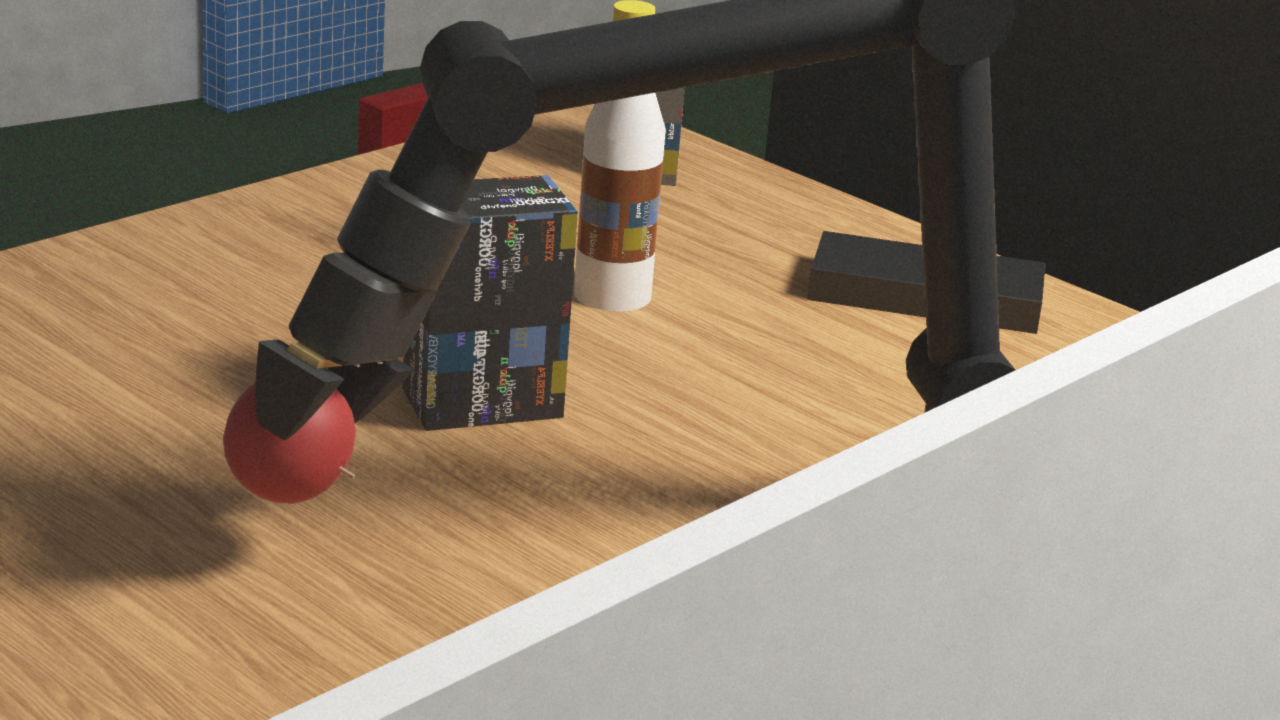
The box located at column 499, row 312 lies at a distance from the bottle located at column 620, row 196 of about 0.21 metres.
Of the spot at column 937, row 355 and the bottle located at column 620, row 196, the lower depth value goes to the spot at column 937, row 355.
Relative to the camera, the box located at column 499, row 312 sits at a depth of 1.51 metres.
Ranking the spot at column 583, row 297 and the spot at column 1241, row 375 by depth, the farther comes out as the spot at column 583, row 297.
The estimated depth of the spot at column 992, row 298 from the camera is 1.38 metres.
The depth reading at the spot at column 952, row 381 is 1.38 metres.
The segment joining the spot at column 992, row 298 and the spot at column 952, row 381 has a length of 0.06 metres.
